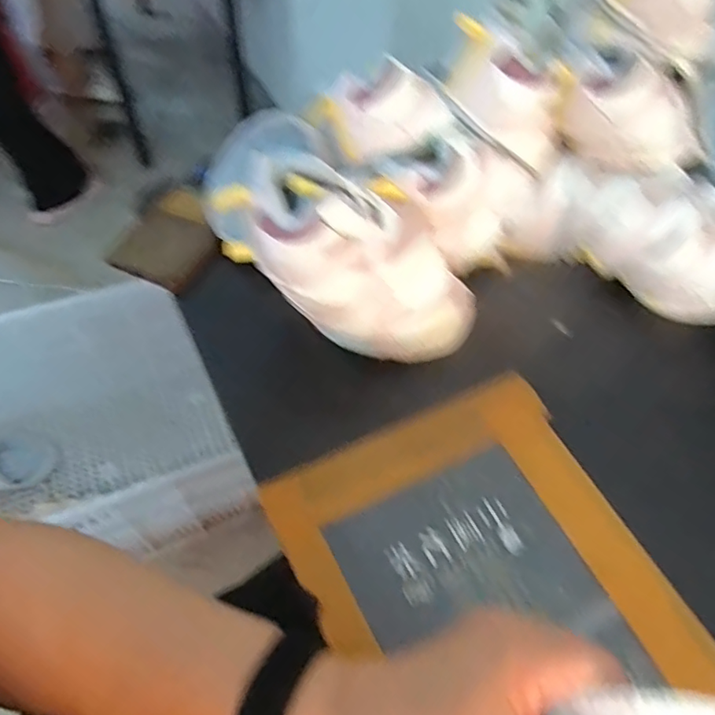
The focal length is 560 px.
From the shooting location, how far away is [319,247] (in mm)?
346

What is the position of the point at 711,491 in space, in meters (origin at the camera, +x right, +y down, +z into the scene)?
(0.339, 0.128, 0.523)

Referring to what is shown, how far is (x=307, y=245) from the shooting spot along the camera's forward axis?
34.4 centimetres

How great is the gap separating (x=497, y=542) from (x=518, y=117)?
0.302 meters

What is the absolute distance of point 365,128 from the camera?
0.426 metres

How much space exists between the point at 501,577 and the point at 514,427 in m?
0.109

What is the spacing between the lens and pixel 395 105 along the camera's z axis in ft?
1.386

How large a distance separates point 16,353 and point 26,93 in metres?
1.050

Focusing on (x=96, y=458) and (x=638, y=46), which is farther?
(x=96, y=458)

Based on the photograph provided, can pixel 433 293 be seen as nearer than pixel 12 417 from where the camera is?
Yes

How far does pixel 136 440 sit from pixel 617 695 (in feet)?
3.763

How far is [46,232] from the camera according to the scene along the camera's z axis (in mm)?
1615

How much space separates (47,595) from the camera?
26.9cm

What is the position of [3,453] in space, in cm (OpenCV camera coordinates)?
(-70.2, 19.1, 111.6)

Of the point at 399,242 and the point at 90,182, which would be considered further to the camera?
the point at 90,182

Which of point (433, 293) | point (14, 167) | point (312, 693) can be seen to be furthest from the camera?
point (14, 167)

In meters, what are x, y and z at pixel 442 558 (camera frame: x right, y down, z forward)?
(0.054, 0.129, 0.352)

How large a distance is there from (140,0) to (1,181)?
1.104 m

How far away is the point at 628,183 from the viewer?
1.437ft

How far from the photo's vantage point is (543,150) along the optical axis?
0.433 m

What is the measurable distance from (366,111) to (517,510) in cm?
30.9

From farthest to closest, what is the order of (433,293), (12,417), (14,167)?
(14,167), (12,417), (433,293)

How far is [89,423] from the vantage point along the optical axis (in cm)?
117.1
